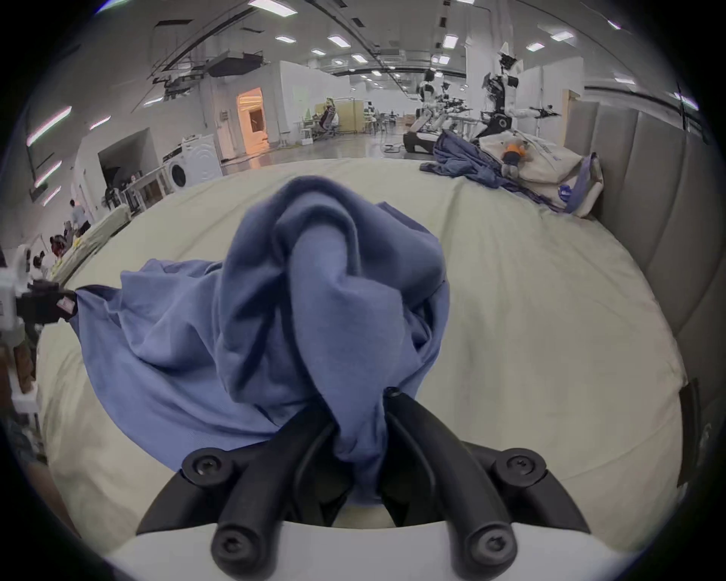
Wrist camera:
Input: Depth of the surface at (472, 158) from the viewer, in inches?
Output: 17.9
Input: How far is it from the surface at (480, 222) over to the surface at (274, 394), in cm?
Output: 31.6
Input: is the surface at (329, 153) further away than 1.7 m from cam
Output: Yes
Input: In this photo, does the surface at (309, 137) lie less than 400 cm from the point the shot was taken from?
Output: No
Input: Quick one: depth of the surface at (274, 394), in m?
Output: 0.091
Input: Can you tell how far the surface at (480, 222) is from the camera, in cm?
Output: 27.2
